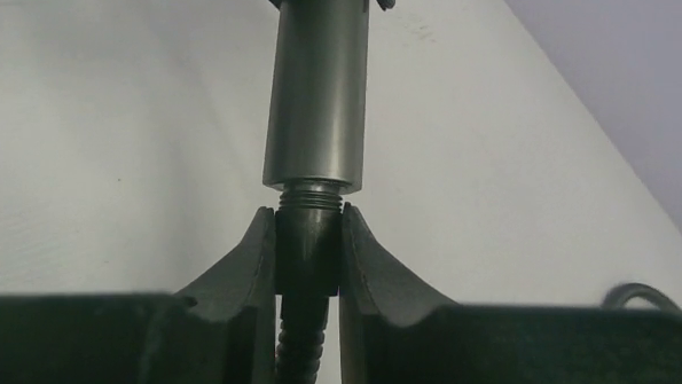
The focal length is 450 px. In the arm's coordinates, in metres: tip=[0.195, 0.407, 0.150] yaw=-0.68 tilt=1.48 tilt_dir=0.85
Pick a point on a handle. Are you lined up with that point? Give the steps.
Handle: at (318, 91)
Where the gripper would land if it went straight down: (312, 218)
Offset right in the image ≈ -0.013 m
Offset up in the image ≈ 0.028 m
Image right, in the arm's axes = (cos(yaw), sin(yaw)) = (cos(-0.68), sin(-0.68)) = (0.778, -0.629)
Image up, in the arm's axes = (-sin(yaw), cos(yaw)) = (0.629, 0.778)
Move = offset right × image right + offset up × image up = -0.013 × (0.778, -0.629) + 0.028 × (0.629, 0.778) = (0.007, 0.030) m
New position = tip + move = (0.195, 0.407) + (0.007, 0.030) = (0.202, 0.437) m
Distance to move = √(0.007² + 0.030²) = 0.031 m
Lined up (within 0.02 m)? 0.031 ≥ 0.02, so no
